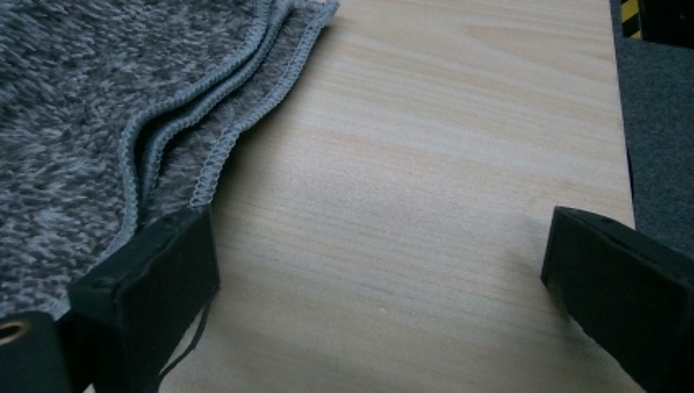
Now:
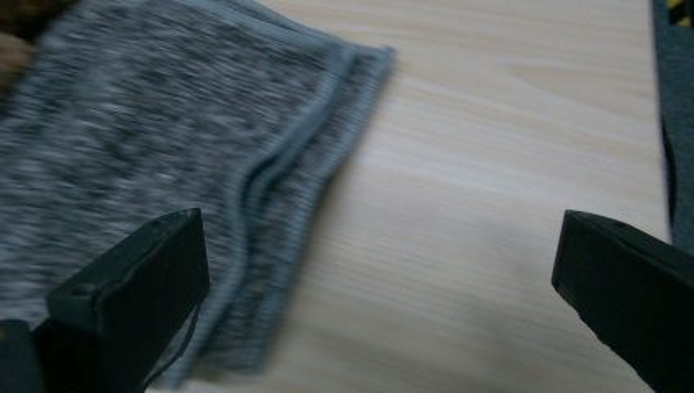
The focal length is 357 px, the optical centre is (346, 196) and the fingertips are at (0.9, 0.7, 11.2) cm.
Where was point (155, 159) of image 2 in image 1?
[39, 110]
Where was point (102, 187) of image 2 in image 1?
out of view
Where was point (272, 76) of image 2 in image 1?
[192, 22]
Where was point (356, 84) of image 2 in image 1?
[292, 37]
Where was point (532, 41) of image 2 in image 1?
[489, 3]
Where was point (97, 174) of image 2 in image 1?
out of view
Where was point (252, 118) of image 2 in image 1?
[166, 67]
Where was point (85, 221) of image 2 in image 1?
out of view
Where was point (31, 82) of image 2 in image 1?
out of view
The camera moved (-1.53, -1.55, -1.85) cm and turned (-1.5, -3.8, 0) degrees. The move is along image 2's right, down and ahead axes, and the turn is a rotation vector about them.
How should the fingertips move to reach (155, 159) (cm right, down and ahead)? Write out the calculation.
Same point in image 1: (39, 110)
Lens distortion: small
Corrected for the turn = (39, 110) rotated by (1.5, 3.8, 0) degrees = (76, 105)
Disparity in x = 76 − 155 = -79 px
Pixels from centre = 76 − 346 = -270 px
Depth = (focal length × move right − pixels from centre × move ahead) / disparity = (357 × (-1.53) − (-270) × (-1.85)) / (-79) = (-546.21 − 499.5) / (-79) = -1045.71 / (-79) = 13.2 cm
Right of the camera = (x − centre x) × depth / focal length = (155 − 346) × 13.2 / 357 = -7.1 cm
Down from the camera = (y − centre y) × depth / focal length = (159 − 196) × 13.2 / 357 = -1.4 cm
From the fingertips = (right, down, depth) − fingertips = (-7.1, -1.4, 13.2) − (0.9, 0.7, 11.2) = (-8.0, -2.1, 2.0) cm
Would closing now pinch that exact spot? no
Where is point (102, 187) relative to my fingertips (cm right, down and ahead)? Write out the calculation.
Same point in image 1: out of view, so can't triangulate
Estimated depth ≈ 12.3 cm
Right of the camera = (x − centre x) × depth / focal length = (102 − 346) × 12.3 / 357 = -8.4 cm
Down from the camera = (y − centre y) × depth / focal length = (187 − 196) × 12.3 / 357 = -0.3 cm
From the fingertips = (right, down, depth) − fingertips = (-8.4, -0.3, 12.3) − (0.9, 0.7, 11.2) = (-9.3, -1.0, 1.1) cm
Would closing now pinch that exact spot? no
